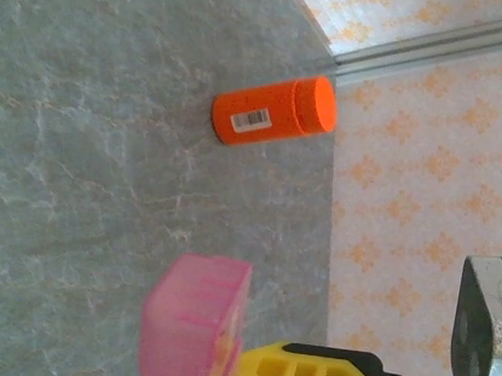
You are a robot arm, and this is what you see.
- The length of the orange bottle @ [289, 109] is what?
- about 11.8 cm
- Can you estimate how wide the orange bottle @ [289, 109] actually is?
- about 4.9 cm
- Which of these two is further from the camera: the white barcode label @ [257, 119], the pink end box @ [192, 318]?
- the white barcode label
